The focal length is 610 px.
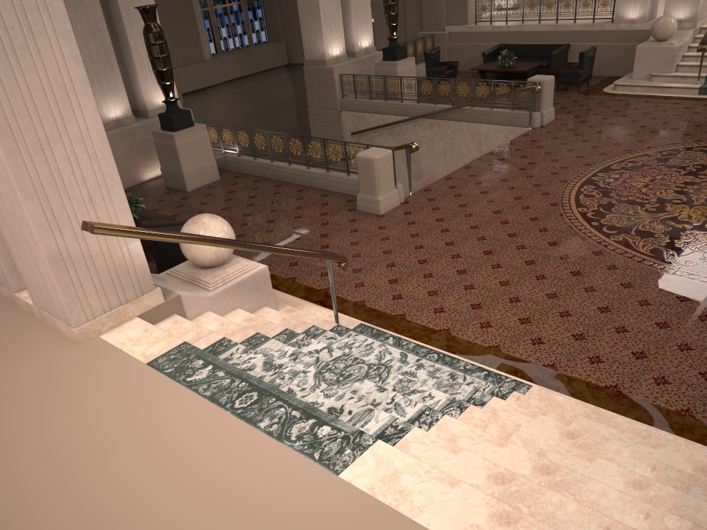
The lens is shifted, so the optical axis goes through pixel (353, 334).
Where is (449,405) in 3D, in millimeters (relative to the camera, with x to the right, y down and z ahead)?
(643, 472, 4059)

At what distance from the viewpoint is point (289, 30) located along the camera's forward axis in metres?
20.7

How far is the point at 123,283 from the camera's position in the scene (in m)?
4.63

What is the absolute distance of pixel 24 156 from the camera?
12.6 ft

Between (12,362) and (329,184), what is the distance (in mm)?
6187

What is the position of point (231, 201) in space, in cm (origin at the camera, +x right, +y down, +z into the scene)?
(-194, -212, 971)

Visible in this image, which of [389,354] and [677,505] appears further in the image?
[389,354]

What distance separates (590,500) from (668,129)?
31.2 ft

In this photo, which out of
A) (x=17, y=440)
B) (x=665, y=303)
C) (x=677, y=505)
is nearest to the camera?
(x=677, y=505)

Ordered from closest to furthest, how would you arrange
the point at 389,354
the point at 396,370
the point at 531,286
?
the point at 396,370 → the point at 389,354 → the point at 531,286

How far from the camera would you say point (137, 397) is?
3855 mm

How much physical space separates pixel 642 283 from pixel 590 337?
1211mm

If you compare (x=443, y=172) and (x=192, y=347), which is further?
(x=443, y=172)

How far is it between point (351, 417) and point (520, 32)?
14846 millimetres

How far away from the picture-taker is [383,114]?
13.5 m

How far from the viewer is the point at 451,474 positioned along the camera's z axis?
10.5ft

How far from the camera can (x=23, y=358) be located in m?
4.40

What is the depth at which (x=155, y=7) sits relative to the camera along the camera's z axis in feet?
30.4

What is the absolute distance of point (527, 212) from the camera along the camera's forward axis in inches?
318

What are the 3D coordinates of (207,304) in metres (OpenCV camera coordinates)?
(-1.26, -0.26, 5.26)

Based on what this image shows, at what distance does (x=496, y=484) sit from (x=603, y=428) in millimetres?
1389

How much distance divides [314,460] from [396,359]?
1.74 m

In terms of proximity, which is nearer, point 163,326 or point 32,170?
point 32,170
